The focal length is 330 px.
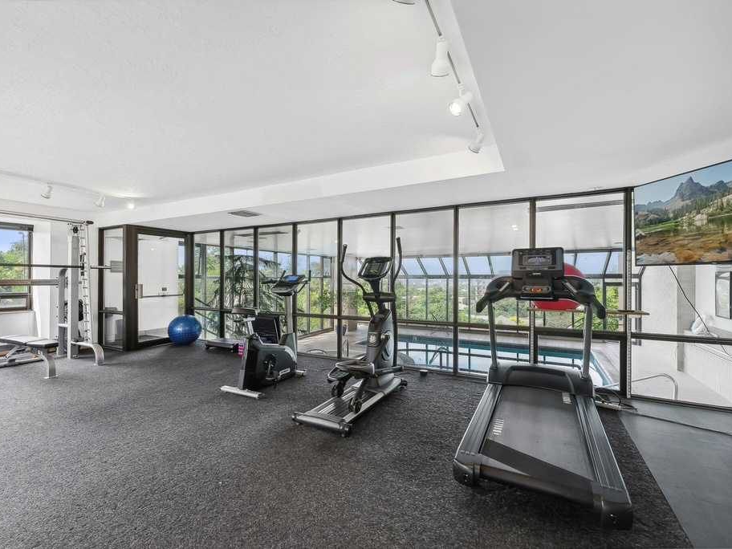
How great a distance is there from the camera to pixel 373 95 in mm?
2290

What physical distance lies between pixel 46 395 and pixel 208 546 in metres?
3.55

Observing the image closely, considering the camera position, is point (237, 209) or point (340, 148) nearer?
point (340, 148)

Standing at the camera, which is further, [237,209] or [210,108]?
[237,209]

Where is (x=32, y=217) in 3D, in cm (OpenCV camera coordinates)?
(-466, -80, 456)

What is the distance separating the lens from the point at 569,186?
12.2ft

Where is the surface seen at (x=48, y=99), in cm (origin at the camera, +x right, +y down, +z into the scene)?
(-228, -126, 235)

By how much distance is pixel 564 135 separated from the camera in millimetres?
2381

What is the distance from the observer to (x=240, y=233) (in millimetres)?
6558

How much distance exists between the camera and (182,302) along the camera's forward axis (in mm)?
6997

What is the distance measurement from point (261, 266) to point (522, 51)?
5.70 m

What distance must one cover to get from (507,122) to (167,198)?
510cm

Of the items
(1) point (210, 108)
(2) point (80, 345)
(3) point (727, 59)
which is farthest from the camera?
(2) point (80, 345)

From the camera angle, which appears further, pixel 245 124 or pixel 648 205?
pixel 648 205

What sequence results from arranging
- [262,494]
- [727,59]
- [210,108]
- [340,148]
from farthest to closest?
[340,148]
[210,108]
[262,494]
[727,59]

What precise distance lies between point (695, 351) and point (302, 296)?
17.4 ft

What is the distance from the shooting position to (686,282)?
3540mm

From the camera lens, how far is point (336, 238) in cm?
572

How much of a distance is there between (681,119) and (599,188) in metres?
1.74

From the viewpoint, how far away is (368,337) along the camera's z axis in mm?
3845

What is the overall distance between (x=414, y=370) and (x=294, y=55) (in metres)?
4.09

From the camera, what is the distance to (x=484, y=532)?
178 cm

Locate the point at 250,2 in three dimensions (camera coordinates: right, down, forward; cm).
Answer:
(-53, -126, 153)
